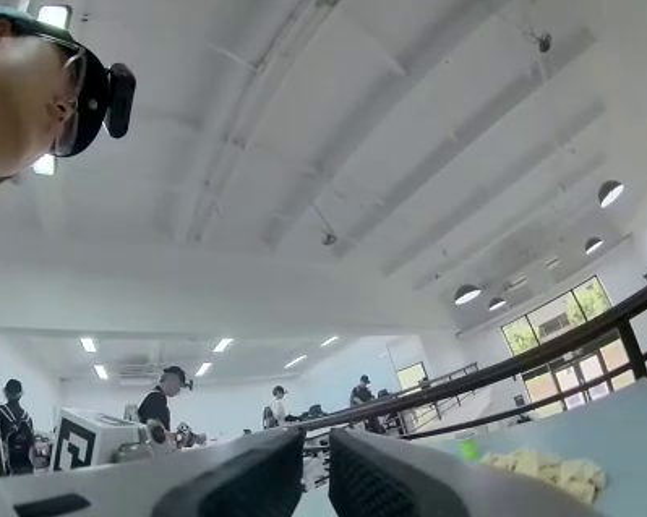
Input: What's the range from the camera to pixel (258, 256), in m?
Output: 3.680m
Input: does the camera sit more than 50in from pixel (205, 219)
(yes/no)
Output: yes
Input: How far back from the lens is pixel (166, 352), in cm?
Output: 446.1cm
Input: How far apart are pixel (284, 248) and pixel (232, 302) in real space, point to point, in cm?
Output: 138.6cm
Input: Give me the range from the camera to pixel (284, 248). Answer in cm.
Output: 402.7cm
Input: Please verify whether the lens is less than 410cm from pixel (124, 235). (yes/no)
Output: yes
